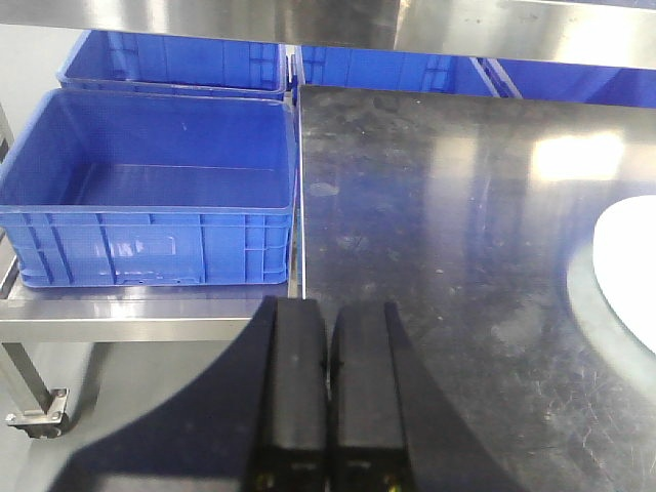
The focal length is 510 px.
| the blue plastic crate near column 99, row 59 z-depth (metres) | 1.145 |
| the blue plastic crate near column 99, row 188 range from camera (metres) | 0.953 |
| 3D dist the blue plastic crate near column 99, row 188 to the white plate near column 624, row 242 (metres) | 0.857 |
